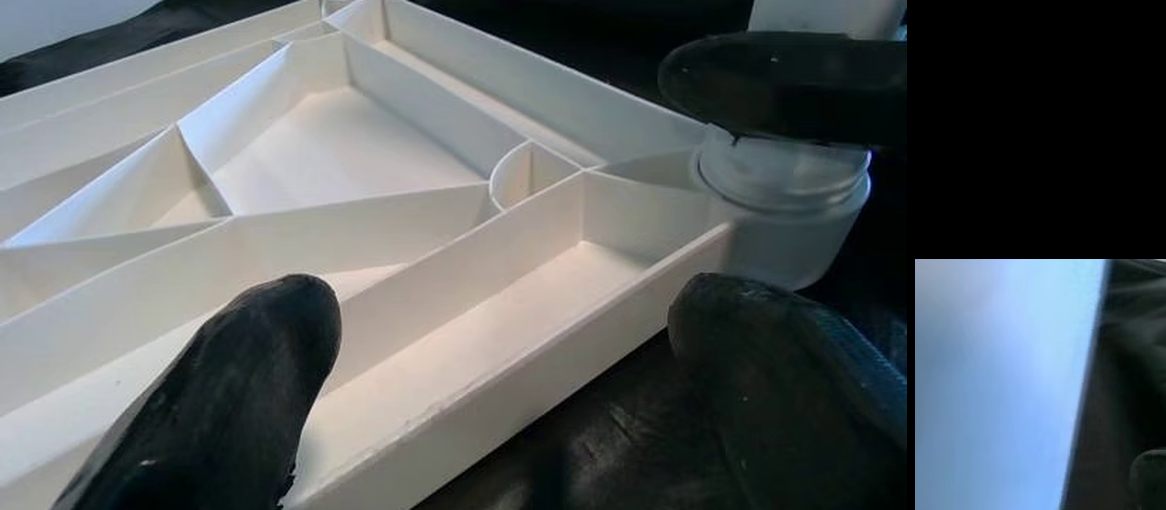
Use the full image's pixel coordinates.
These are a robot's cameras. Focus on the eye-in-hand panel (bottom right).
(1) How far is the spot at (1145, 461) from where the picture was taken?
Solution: 0.102 metres
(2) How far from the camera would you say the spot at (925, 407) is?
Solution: 0.042 metres
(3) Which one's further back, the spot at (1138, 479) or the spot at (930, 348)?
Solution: The spot at (1138, 479)
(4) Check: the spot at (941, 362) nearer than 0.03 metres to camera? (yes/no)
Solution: No
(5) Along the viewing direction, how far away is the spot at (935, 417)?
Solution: 0.042 metres
